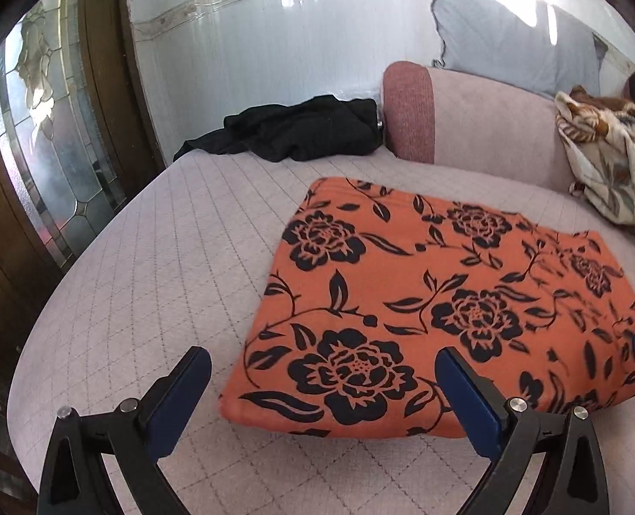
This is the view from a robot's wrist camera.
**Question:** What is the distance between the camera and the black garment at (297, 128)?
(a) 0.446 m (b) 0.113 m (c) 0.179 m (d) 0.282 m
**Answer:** (a) 0.446 m

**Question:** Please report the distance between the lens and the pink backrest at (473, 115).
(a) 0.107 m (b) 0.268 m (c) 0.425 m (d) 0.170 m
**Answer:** (c) 0.425 m

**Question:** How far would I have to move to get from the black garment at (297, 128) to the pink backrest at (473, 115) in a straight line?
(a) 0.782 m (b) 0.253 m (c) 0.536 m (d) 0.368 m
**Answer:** (d) 0.368 m

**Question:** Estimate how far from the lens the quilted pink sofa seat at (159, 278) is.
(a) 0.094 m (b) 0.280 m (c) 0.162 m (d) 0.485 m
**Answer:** (b) 0.280 m

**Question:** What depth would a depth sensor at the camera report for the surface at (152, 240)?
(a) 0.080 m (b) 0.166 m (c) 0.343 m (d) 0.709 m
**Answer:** (c) 0.343 m

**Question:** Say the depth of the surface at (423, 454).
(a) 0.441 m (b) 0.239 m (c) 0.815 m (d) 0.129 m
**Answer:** (d) 0.129 m

